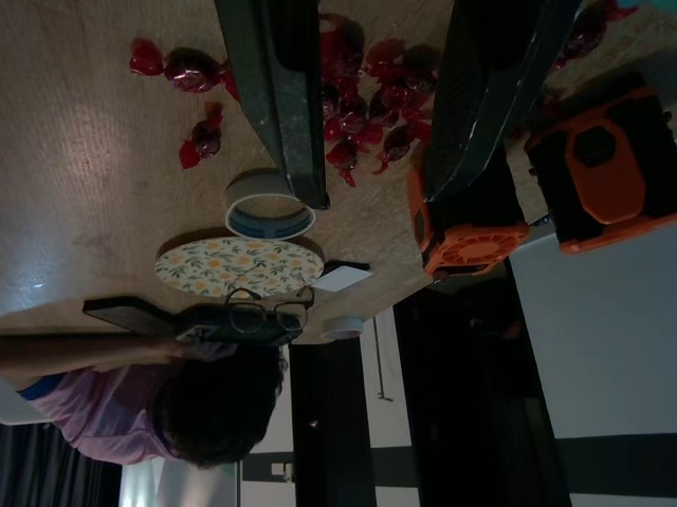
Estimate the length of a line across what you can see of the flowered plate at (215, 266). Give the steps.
Actual span ~ 18.8 cm
Edge pixels: (154, 266), (323, 266)
Span in the image = 323 - 154 = 169 px
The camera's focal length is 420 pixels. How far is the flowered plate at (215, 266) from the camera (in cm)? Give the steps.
Distance = focal length * actual span / span in the image = 420 * 18.8 / 169 = 46.7 cm
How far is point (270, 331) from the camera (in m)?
0.70
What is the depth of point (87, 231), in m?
0.39
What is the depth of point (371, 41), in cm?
22.9
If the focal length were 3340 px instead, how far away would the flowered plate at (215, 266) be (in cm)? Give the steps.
Distance = focal length * actual span / span in the image = 3340 * 18.8 / 169 = 371.6 cm
